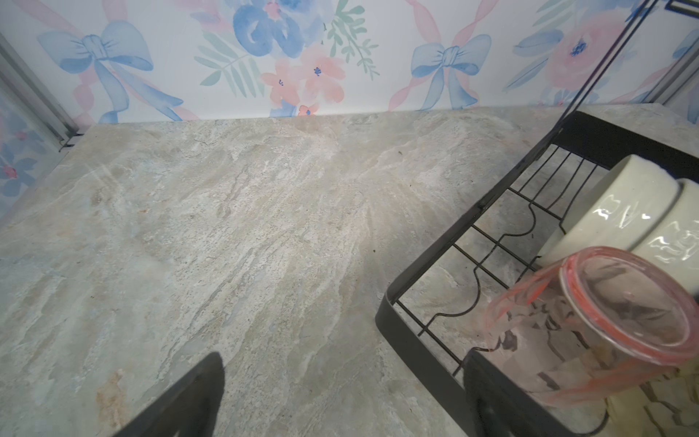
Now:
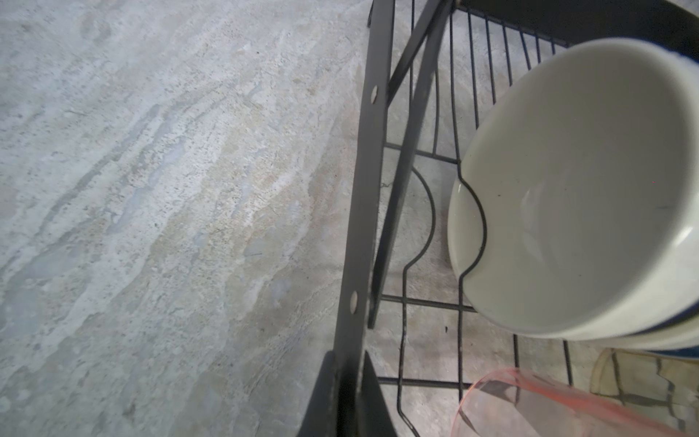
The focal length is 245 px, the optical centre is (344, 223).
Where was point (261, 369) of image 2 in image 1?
[310, 420]
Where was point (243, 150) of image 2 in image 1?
[298, 269]
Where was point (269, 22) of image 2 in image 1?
[313, 191]
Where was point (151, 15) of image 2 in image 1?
[251, 199]
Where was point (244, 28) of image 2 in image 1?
[299, 197]
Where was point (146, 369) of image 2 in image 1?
[239, 416]
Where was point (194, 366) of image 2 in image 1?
[268, 415]
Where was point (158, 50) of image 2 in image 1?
[254, 217]
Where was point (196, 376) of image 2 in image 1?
[268, 422]
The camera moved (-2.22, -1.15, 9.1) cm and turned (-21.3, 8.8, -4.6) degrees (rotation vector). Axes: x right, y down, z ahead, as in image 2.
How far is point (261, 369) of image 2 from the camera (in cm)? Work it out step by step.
Same point in image 1: (310, 420)
Lens distortion: small, but non-square pixels can throw off triangulation
Depth ~ 13.3 cm
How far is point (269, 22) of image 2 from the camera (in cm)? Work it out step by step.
Same point in image 1: (313, 191)
Lens distortion: small, but non-square pixels can throw off triangulation
Depth ~ 19.8 cm
